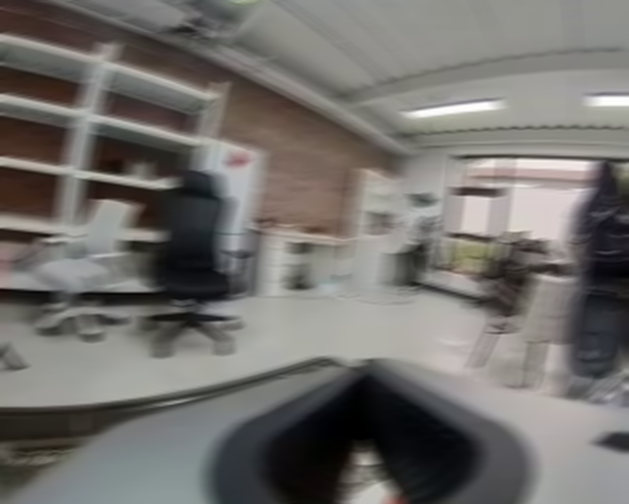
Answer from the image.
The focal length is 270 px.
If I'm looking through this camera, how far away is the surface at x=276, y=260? about 8.8 feet
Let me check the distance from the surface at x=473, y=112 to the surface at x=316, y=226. about 8.7 feet
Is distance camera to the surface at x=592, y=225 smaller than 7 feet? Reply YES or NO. YES
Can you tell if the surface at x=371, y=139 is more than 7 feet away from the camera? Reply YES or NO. YES
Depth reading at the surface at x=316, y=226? about 11.5 feet
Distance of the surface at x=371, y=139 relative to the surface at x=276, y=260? about 8.4 feet
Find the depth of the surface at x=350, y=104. about 10.4 feet
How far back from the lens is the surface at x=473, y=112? about 9.7 feet
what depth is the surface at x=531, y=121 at about 8.8 feet
